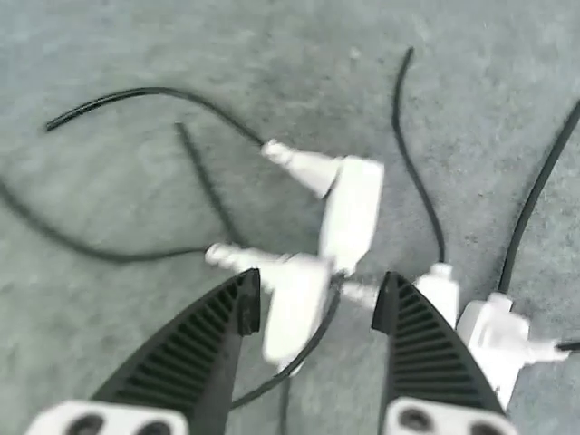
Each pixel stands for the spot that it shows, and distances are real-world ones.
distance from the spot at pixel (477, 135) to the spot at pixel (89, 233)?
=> 21.4 cm.
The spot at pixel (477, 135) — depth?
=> 22.9 cm.
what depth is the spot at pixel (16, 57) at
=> 22.0 cm.
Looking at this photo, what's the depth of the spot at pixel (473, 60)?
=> 23.4 cm.
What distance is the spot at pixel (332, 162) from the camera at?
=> 20.5 cm.
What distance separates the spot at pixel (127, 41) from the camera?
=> 22.4 cm.
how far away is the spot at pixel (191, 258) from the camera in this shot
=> 21.3 cm.
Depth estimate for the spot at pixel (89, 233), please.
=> 21.2 cm.
